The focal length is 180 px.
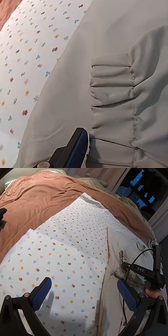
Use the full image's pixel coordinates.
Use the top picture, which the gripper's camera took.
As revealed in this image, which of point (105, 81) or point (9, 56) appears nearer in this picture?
point (105, 81)

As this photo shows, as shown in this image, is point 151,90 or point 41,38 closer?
point 151,90

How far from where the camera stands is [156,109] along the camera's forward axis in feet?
0.388

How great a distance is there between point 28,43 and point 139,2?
0.191 metres

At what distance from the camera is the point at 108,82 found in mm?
141

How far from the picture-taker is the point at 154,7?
0.585ft

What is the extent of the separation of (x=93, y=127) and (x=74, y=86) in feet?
0.152

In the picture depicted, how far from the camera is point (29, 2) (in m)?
0.387

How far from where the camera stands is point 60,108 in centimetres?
15.8

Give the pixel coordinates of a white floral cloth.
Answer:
[24,31]

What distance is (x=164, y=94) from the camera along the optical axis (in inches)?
4.79

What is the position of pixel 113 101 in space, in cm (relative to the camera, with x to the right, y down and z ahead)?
(2.2, 1.3, 13.1)

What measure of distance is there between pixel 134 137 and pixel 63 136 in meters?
0.058

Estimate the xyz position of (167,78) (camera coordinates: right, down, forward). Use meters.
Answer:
(0.063, -0.005, 0.126)

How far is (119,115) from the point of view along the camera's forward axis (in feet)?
0.415

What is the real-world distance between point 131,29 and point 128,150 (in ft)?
0.394

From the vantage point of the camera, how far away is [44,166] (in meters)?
0.078

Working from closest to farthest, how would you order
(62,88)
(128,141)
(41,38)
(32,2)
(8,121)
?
(128,141)
(62,88)
(8,121)
(41,38)
(32,2)
